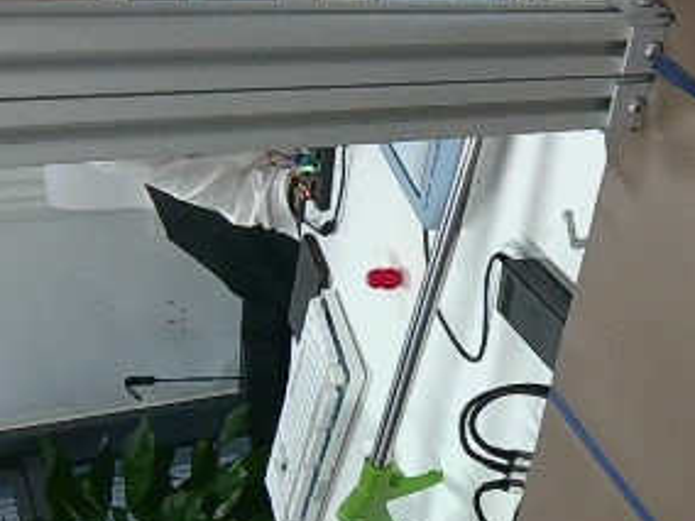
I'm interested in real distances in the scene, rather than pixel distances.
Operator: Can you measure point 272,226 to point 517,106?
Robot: They're about 1245 mm apart.
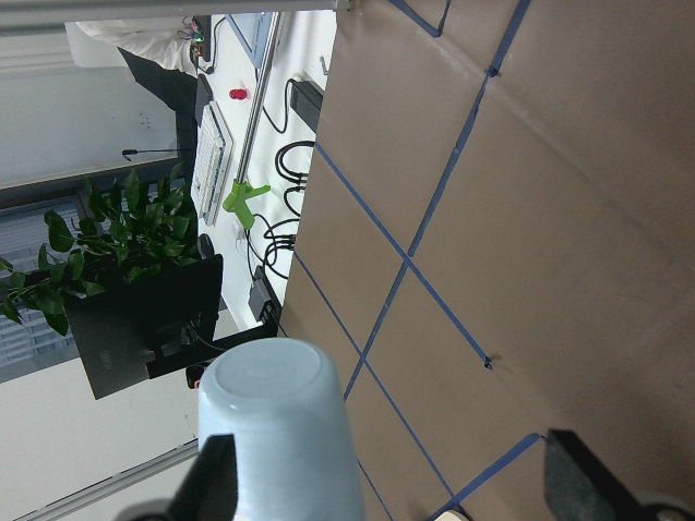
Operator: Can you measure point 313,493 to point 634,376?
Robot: They're about 320 mm apart.
